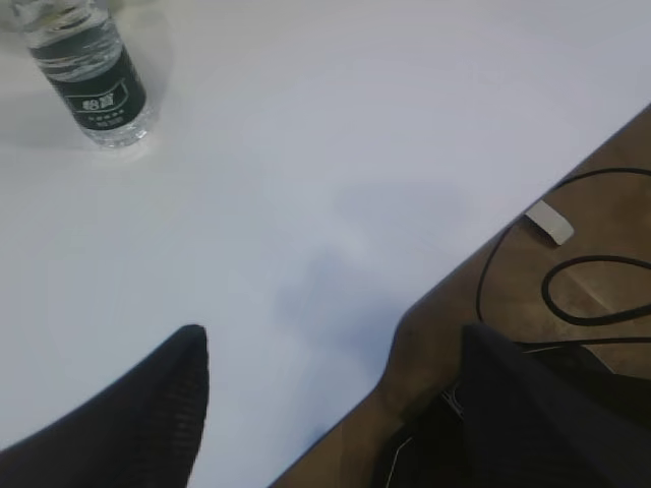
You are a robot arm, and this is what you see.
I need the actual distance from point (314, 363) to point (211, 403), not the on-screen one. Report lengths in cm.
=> 7.2 cm.
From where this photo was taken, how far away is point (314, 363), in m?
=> 0.340 m.
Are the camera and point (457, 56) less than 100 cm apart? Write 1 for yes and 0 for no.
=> 1
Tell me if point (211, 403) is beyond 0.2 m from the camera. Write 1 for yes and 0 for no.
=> 1
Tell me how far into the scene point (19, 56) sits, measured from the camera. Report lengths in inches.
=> 18.5 in.
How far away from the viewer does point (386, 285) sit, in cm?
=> 36.6 cm.
